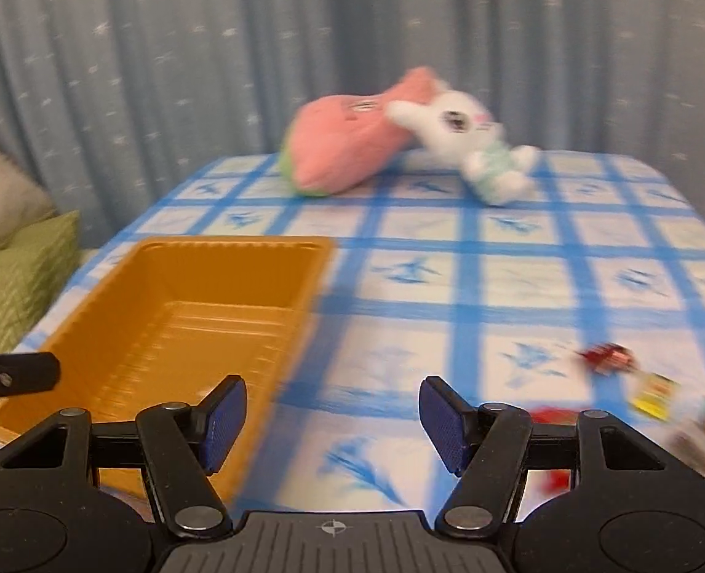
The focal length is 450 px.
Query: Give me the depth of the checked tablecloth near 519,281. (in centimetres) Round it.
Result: 43 cm.
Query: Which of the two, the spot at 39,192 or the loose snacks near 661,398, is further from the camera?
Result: The spot at 39,192.
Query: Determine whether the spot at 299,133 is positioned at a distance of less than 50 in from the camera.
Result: Yes.
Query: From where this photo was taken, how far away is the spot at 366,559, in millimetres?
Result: 50 mm.
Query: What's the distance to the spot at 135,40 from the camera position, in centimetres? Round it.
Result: 78 cm.
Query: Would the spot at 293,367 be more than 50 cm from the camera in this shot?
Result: No.
